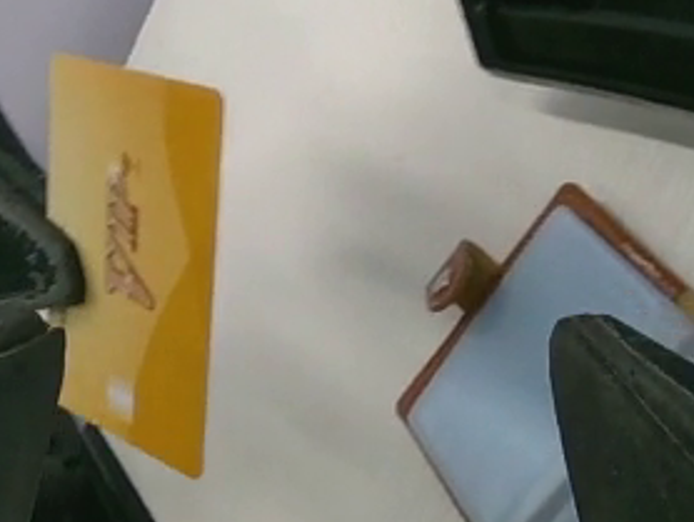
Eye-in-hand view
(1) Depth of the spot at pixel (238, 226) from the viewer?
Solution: 50.3 cm
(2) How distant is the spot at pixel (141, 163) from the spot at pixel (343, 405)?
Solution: 20.9 cm
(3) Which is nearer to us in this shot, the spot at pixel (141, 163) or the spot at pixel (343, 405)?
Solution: The spot at pixel (141, 163)
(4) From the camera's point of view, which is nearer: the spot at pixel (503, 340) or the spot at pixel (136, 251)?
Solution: The spot at pixel (136, 251)
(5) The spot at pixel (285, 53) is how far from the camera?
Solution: 52.3 cm
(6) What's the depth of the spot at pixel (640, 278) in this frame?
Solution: 29.0 cm
